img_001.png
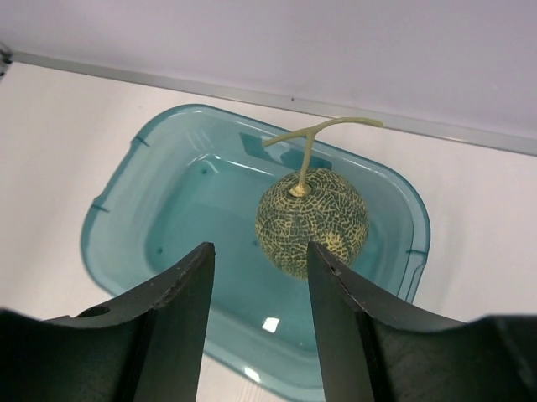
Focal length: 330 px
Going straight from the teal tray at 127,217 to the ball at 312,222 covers 10.3 inches.
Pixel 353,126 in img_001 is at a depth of 18.3 inches.
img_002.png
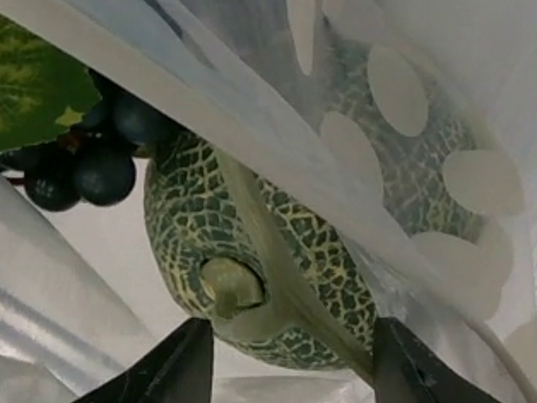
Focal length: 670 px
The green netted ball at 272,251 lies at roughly 6.2 inches from the camera.
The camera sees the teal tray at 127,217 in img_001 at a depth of 16.7 inches.
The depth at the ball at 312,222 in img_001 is 11.2 inches.
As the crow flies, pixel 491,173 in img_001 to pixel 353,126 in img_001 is 7.3 inches.
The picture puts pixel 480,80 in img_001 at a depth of 13.9 inches.
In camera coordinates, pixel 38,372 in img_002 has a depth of 14.3 inches.
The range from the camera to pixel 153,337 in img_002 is 13.5 inches.
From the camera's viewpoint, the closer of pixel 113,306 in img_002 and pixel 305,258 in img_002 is pixel 305,258 in img_002.
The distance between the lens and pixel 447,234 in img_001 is 15.5 inches.
